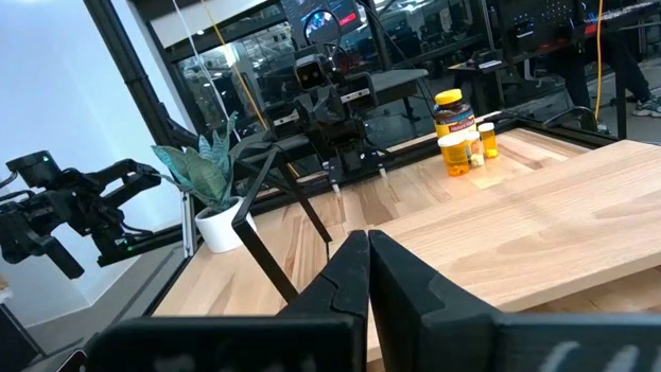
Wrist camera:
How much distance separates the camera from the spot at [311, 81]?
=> 0.572 meters
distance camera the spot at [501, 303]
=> 0.255 meters
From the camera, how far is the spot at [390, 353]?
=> 0.077 meters
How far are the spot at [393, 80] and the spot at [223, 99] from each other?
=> 2.867 meters
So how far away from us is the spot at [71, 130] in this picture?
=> 2.422 meters
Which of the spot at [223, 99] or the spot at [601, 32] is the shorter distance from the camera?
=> the spot at [601, 32]
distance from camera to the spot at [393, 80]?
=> 1.127 meters
